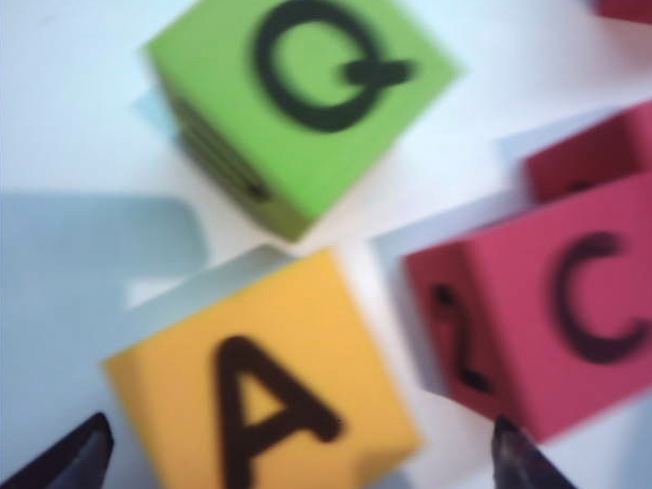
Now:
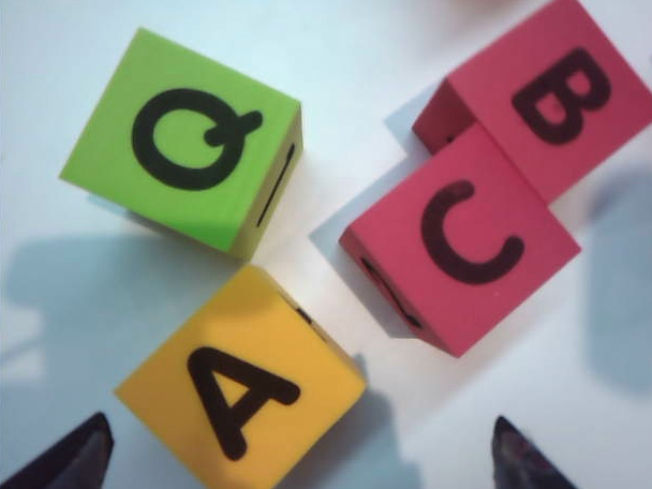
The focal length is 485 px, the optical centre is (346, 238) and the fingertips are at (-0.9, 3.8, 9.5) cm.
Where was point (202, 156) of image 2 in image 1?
[325, 91]
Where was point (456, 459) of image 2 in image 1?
out of view
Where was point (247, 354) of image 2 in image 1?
[292, 362]
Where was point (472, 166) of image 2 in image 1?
[630, 221]
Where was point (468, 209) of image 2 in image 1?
[606, 269]
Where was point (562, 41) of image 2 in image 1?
out of view
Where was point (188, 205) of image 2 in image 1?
[288, 146]
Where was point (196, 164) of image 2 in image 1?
[317, 98]
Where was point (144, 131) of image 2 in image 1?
[271, 32]
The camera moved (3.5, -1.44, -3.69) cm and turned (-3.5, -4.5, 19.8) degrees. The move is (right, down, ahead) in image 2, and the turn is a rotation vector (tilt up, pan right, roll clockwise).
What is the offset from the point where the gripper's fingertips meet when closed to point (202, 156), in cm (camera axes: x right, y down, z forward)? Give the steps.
In image 1: (325, 91)
Lens distortion: small
With the camera's turn undone = (325, 91) rotated by (3.5, 4.5, -19.8) degrees = (308, 69)
Disparity in x = 308 - 202 = 106 px
Pixels from centre = 308 - 346 = -38 px
Depth = (focal length × move right - pixels from centre × move ahead) / disparity = (485 × 3.5 - (-38) × (-3.69)) / 106 = (1697.5 - 140.22) / 106 = 1557.28 / 106 = 14.7 cm
Right of the camera = (x - centre x) × depth / focal length = (202 - 346) × 14.7 / 485 = -4.4 cm
Down from the camera = (y - centre y) × depth / focal length = (156 - 238) × 14.7 / 485 = -2.5 cm
From the fingertips = (right, down, depth) - fingertips = (-4.4, -2.5, 14.7) - (-0.9, 3.8, 9.5) = (-3.5, -6.3, 5.2) cm
Would closing now pinch that exact spot? no
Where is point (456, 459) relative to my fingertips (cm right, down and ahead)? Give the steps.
In image 1: out of view, so can't triangulate
Depth by eye ≈ 18.7 cm
Right of the camera = (x - centre x) × depth / focal length = (456 - 346) × 18.7 / 485 = 4.2 cm
Down from the camera = (y - centre y) × depth / focal length = (459 - 238) × 18.7 / 485 = 8.5 cm
From the fingertips = (right, down, depth) - fingertips = (4.2, 8.5, 18.7) - (-0.9, 3.8, 9.5) = (5.1, 4.7, 9.2) cm
Would closing now pinch that exact spot? no
